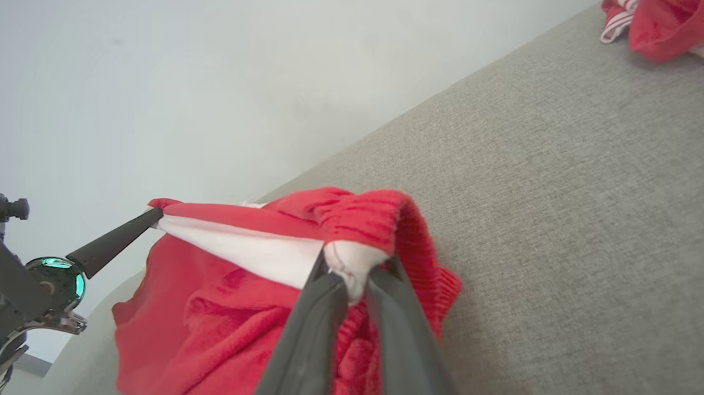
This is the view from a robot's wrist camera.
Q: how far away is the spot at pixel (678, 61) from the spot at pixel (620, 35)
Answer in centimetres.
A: 5.3 centimeters
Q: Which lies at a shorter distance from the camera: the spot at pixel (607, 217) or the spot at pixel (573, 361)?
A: The spot at pixel (573, 361)
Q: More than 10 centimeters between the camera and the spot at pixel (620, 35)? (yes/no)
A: Yes
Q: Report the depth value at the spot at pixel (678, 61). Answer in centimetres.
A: 14.5 centimeters
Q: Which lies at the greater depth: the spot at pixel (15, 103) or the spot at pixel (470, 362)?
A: The spot at pixel (15, 103)
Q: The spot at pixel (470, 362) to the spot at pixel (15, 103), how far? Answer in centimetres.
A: 73.8 centimeters
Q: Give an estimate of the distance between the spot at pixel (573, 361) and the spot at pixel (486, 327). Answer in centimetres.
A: 2.9 centimeters
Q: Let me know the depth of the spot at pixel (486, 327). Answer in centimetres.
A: 11.5 centimeters
